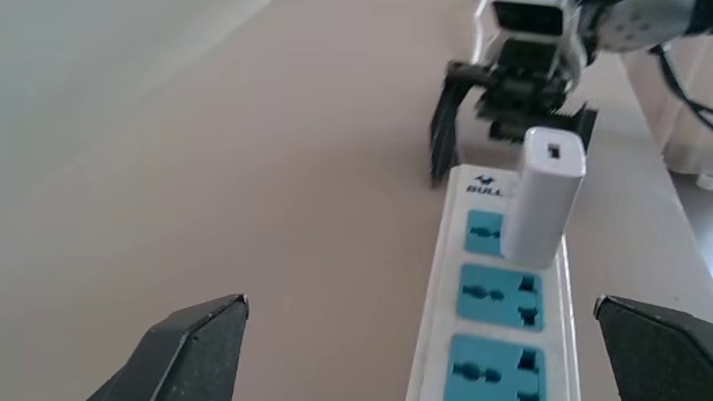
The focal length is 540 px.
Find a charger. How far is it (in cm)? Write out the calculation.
Pixel: (540, 197)
Endpoints: (529, 266), (560, 130)
Size in the image = sqrt((560 - 529)^2 + (266 - 130)^2) = 139 px
Actual size ≈ 5.5 cm
Depth = focal length * actual size / size in the image = 540 * 5.5 / 139 = 21.4 cm
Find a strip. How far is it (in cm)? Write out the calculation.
Pixel: (496, 354)
Endpoints: (419, 338), (575, 369)
Size in the image = sqrt((575 - 419)^2 + (369 - 338)^2) = 159 px
Actual size ≈ 5.3 cm
Depth = focal length * actual size / size in the image = 540 * 5.3 / 159 = 18.0 cm
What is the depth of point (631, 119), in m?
0.416
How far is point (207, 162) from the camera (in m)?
0.336
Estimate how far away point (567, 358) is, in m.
0.182
